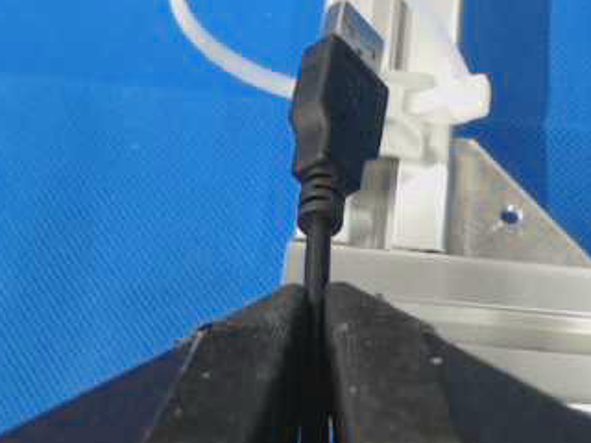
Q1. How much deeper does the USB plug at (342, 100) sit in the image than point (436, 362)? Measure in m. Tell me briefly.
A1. Roughly 0.063 m.

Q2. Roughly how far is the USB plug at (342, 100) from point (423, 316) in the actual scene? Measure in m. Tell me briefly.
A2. Estimated: 0.062 m.

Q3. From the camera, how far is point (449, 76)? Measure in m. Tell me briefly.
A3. About 0.241 m.

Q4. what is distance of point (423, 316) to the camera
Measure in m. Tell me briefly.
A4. Roughly 0.222 m.

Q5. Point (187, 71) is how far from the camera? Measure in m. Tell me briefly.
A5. About 0.285 m.

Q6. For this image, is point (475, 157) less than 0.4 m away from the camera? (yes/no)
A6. yes

